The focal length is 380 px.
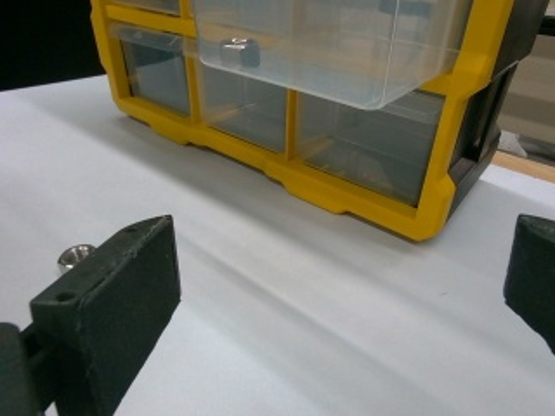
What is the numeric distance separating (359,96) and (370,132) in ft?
0.356

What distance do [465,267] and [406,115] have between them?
0.109 metres

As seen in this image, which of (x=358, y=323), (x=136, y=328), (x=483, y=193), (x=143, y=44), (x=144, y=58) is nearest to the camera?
(x=136, y=328)

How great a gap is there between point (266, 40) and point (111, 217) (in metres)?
0.182

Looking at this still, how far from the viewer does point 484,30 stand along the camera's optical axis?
0.592 ft

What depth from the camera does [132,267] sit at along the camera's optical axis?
0.077 m

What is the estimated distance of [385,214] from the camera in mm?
261

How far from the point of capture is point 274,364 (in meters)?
0.185

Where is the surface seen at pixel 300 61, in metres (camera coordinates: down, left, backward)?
(-0.067, -0.011, -0.172)

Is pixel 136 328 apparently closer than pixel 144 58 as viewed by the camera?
Yes

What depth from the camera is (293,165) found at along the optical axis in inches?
12.20

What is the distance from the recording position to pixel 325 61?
16.4 cm

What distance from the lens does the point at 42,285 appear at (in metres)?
0.231

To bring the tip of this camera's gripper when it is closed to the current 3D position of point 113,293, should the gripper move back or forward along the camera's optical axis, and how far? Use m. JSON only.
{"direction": "back", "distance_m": 0.040}

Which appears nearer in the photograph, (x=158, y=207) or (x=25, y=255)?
(x=25, y=255)

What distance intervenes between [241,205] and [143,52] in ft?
0.706

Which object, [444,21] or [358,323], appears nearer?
[444,21]

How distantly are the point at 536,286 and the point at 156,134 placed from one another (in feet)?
1.320

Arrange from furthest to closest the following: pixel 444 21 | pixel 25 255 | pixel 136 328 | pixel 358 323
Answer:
pixel 25 255, pixel 358 323, pixel 444 21, pixel 136 328

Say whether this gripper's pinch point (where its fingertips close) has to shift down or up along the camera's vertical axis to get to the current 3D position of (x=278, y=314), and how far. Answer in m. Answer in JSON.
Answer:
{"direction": "down", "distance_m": 0.053}

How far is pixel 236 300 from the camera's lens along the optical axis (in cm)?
22.1

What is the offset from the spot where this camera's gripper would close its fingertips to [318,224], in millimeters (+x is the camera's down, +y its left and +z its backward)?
(6, -13, -172)

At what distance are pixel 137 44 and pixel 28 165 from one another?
0.521 feet

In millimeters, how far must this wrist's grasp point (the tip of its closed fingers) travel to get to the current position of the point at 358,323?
114

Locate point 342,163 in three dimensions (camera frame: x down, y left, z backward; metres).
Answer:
(-0.034, -0.051, -0.289)

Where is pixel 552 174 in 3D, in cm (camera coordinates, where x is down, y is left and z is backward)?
(-3.7, -30.3, -38.9)

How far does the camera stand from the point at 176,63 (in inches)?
14.59
